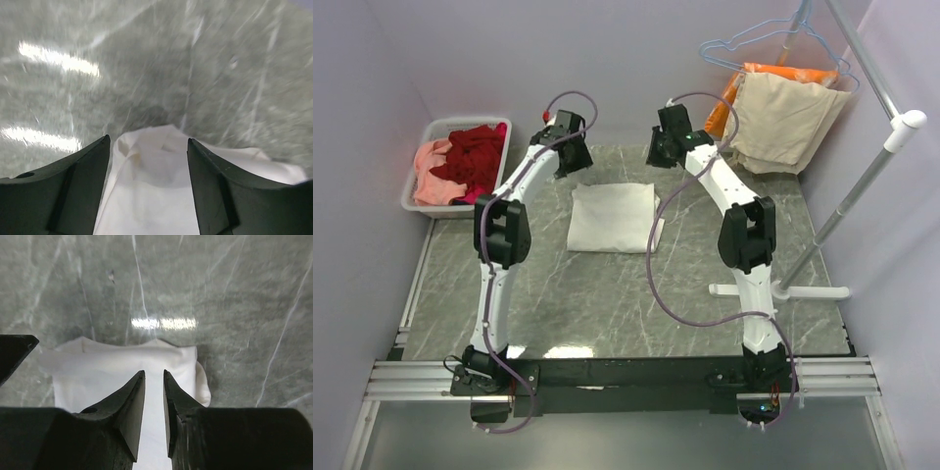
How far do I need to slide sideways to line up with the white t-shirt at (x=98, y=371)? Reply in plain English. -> The sideways correction needed to align the end effector with the white t-shirt at (x=98, y=371) is 98 millimetres to the left.
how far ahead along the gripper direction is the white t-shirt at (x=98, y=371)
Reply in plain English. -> The along-axis distance from the fingertips to the white t-shirt at (x=98, y=371) works out to 94 millimetres.
